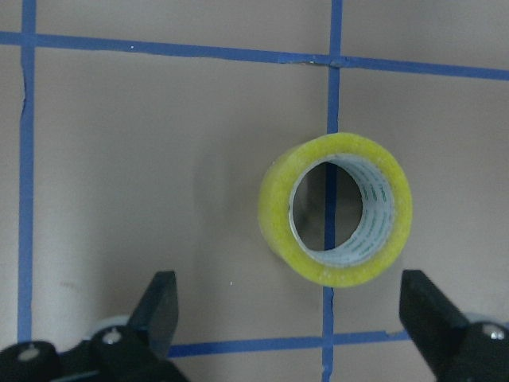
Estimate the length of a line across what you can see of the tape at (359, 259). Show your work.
Actual size ≈ 11.0 cm
Opposite edges: (307, 142), (366, 281)
Apparent size = √((366 - 307)² + (281 - 142)²) = 151 px
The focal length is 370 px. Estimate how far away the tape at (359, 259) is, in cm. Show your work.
Depth = focal length · actual size / apparent size = 370 · 11.0 / 151 = 27.0 cm
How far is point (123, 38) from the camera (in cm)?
28.7
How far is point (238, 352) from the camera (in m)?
0.307
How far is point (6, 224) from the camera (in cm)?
27.6
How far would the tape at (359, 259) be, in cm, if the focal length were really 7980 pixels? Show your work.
Depth = focal length · actual size / apparent size = 7980 · 11.0 / 151 = 581.3 cm
